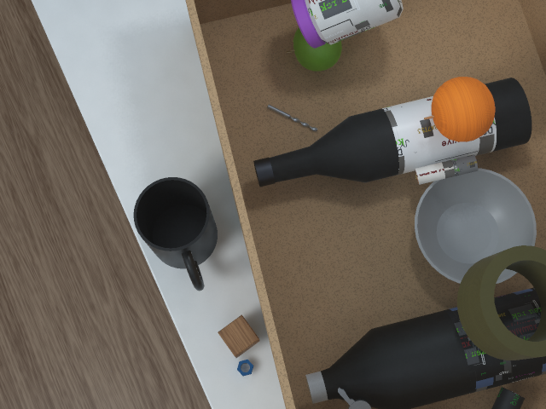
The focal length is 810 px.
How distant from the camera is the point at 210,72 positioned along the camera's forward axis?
0.788 meters

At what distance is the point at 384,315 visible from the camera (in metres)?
0.898

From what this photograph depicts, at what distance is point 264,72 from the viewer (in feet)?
3.172

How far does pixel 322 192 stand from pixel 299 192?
1.00 inches

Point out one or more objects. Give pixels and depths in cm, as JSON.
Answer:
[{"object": "mug", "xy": [177, 225], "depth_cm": 92.3}, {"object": "battery", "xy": [446, 169], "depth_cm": 87.5}]

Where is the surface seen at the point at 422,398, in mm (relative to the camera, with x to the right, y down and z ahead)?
(149, 193, 809)

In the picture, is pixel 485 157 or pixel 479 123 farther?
pixel 485 157

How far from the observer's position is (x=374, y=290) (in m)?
0.904

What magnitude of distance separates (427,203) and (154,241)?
308mm

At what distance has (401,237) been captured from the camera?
3.013 feet

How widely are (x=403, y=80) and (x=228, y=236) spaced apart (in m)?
0.279

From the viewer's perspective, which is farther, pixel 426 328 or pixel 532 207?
pixel 532 207

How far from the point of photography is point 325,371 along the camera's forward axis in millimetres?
832

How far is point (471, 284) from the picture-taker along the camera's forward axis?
76.9 cm

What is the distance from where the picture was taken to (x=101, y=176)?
1.791 m

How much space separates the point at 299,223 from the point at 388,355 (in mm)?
194

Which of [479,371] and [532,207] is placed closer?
[479,371]

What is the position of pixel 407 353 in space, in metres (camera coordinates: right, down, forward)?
(0.133, 0.147, 0.802)
